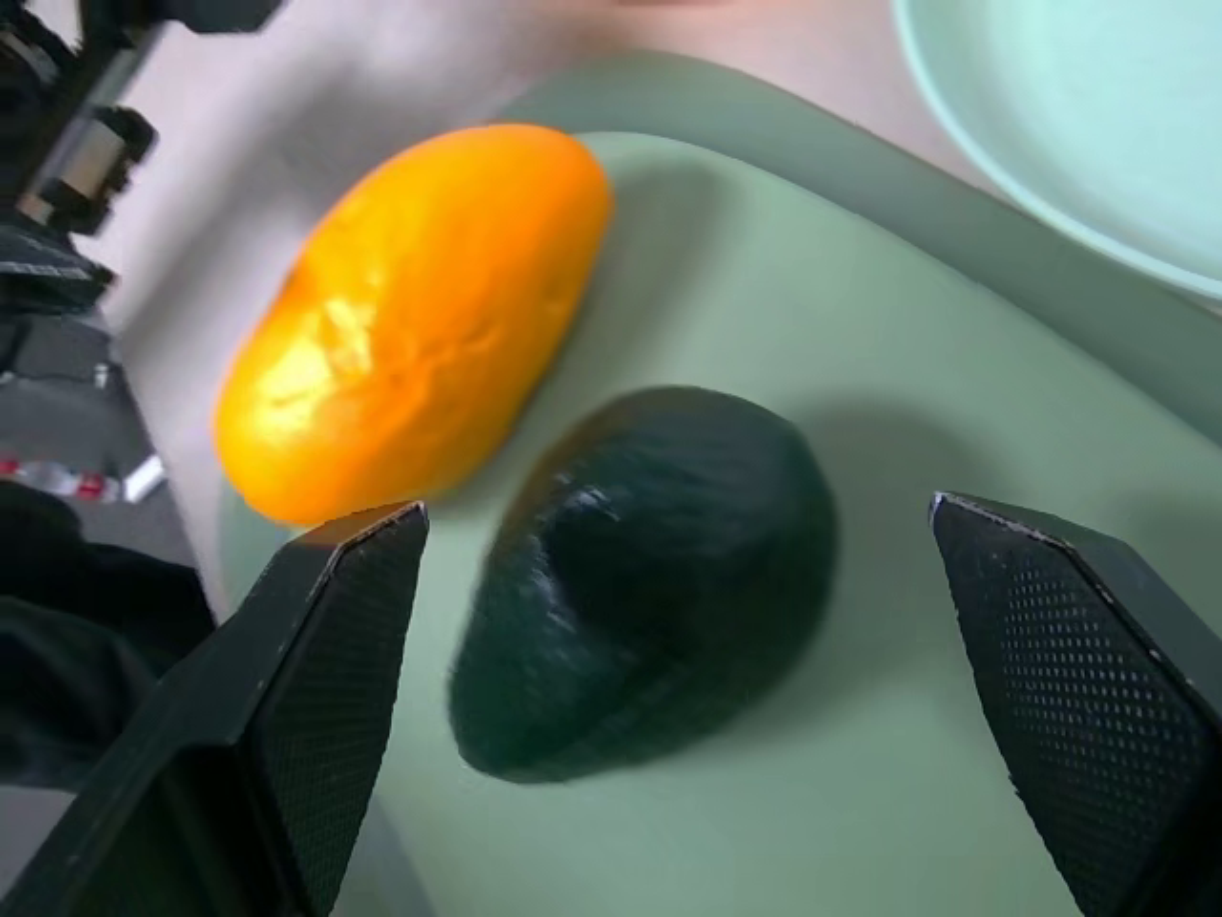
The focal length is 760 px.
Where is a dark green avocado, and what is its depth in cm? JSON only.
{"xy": [652, 591], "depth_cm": 10.9}
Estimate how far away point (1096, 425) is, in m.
0.13
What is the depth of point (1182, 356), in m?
0.13
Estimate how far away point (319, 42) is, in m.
0.29
